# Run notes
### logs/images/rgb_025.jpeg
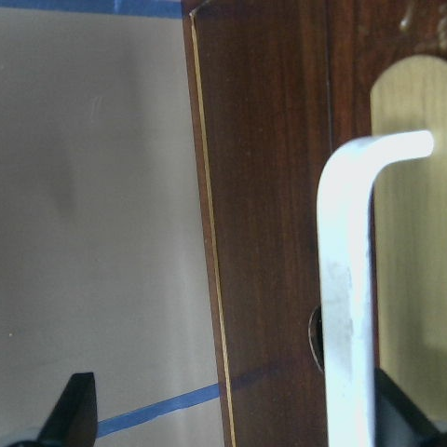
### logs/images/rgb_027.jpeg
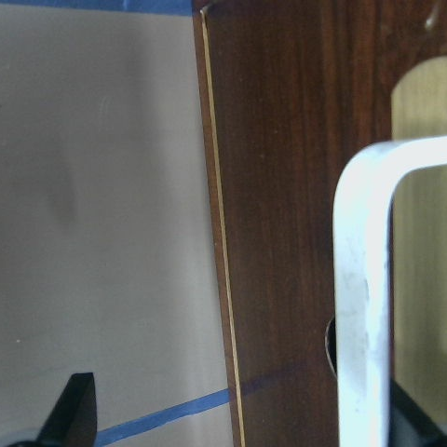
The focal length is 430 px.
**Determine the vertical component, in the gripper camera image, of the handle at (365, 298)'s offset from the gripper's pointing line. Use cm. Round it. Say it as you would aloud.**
Four centimetres up

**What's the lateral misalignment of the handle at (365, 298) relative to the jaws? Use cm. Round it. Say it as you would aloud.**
Three centimetres right

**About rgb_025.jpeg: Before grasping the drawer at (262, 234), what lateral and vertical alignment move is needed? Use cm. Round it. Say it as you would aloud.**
Two centimetres right, then five centimetres up

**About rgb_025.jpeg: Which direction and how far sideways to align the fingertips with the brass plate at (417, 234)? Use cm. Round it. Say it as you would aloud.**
Six centimetres right

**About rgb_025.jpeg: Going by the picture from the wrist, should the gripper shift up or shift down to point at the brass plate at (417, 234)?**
Up

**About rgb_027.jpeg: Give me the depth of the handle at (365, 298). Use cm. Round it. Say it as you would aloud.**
Eleven centimetres

